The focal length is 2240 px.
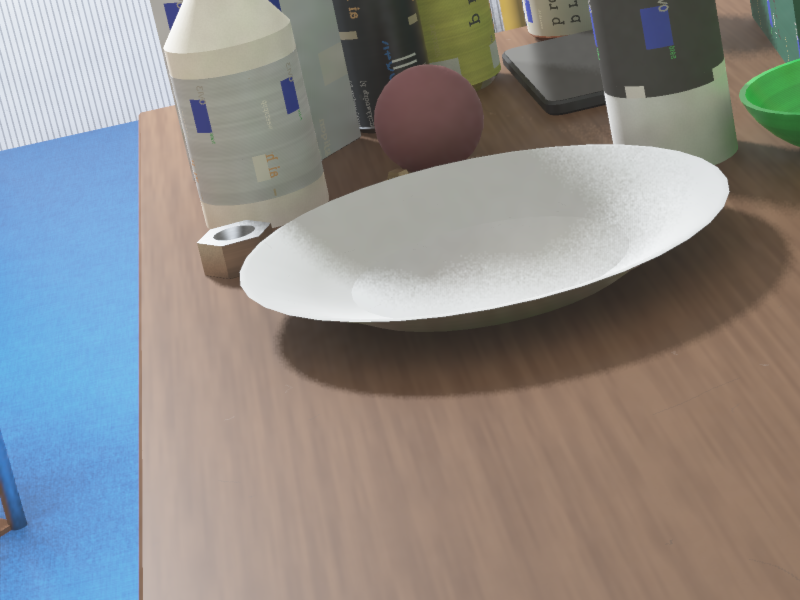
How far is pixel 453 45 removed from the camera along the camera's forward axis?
1.288 m

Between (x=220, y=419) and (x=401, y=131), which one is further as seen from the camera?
(x=401, y=131)

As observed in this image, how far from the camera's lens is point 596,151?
3.495 ft

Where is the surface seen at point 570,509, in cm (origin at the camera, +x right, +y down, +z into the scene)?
(5.7, 7.1, 75.3)

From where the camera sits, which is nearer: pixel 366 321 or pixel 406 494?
pixel 406 494

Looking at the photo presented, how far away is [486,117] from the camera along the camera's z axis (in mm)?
1248

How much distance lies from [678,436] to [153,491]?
0.652ft

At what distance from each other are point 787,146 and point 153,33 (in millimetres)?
3102

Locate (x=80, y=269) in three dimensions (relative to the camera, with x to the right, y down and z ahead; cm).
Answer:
(-47.4, -4.5, 331.7)

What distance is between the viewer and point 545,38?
1.382 meters

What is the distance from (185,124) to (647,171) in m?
0.244

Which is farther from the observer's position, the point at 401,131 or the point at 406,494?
the point at 401,131

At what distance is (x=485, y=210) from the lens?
1061 millimetres

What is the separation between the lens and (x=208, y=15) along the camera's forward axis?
1.105 m

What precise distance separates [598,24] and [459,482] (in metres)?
0.350

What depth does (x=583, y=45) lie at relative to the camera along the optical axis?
1324 millimetres

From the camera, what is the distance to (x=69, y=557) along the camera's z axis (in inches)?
92.34
